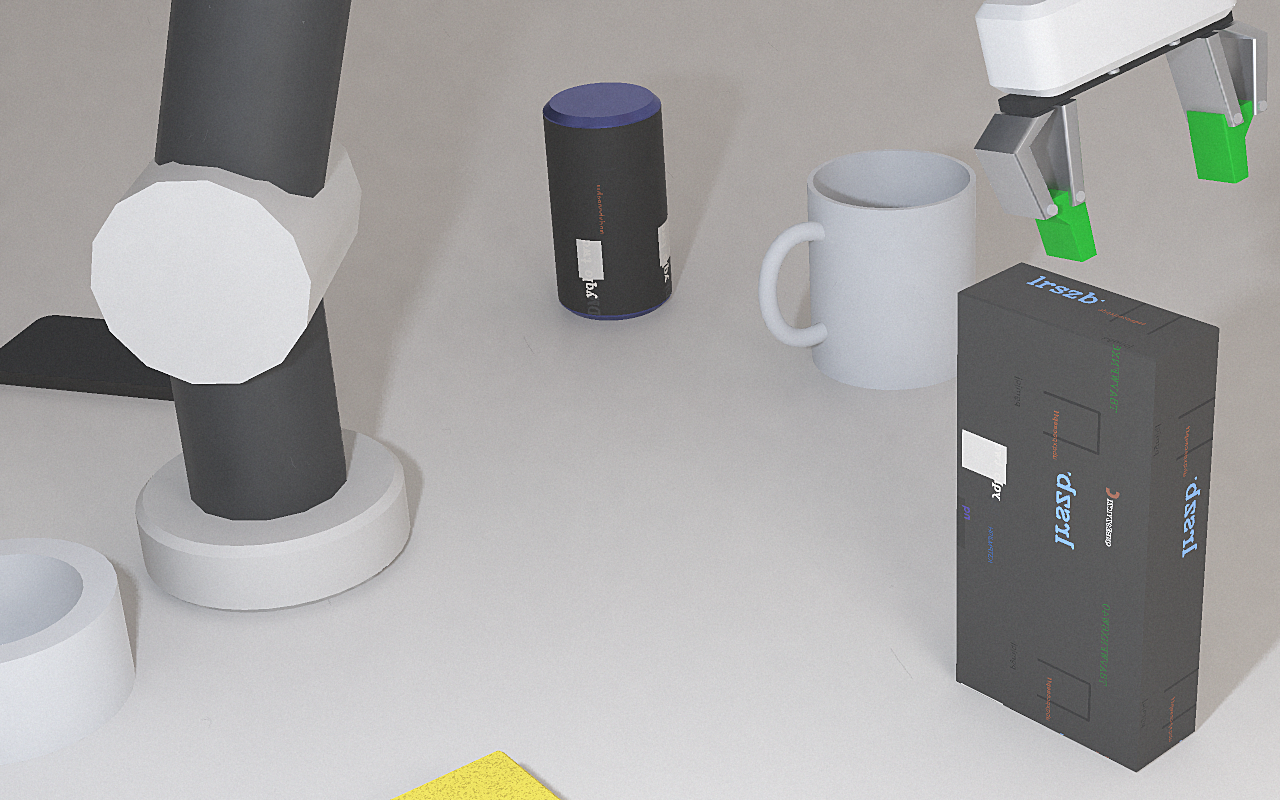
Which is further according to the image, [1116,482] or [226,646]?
[226,646]

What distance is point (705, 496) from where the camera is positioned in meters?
1.088

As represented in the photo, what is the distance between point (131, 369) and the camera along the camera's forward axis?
1.238 m

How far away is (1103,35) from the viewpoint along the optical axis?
0.893 meters

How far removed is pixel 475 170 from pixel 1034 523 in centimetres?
72.0

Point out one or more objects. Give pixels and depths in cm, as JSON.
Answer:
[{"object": "can", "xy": [608, 200], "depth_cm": 123.9}]

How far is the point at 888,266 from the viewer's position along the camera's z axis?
1146 mm

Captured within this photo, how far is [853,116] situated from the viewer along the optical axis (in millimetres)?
1555

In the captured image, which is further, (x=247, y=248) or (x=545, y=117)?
(x=545, y=117)

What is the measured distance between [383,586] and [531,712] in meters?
0.130

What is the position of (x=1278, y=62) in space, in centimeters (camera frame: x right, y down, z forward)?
(45.5, -24.1, 160.2)

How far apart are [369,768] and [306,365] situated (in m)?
0.195

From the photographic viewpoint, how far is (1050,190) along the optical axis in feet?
3.015

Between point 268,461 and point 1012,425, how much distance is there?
345 millimetres

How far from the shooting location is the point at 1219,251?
4.304 feet

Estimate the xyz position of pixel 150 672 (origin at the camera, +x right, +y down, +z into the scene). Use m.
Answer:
(-0.213, 0.119, 0.978)

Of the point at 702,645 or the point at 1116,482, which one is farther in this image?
the point at 702,645

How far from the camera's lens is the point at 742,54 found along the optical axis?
1.691 metres
